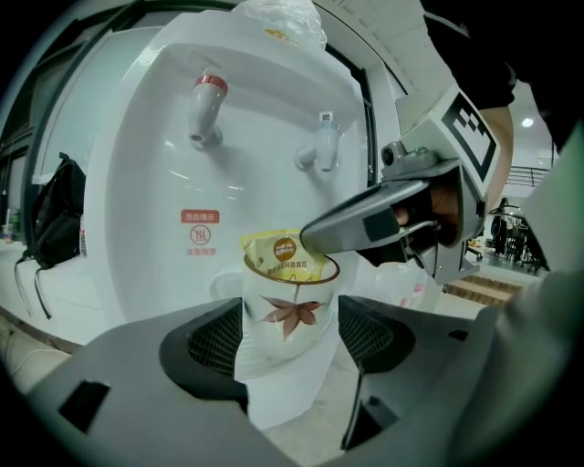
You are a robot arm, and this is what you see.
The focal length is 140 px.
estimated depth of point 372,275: 18.3 in
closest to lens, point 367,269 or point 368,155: point 367,269
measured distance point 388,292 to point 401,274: 5.8 in
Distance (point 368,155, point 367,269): 49.6 in
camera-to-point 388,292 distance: 17.8 in
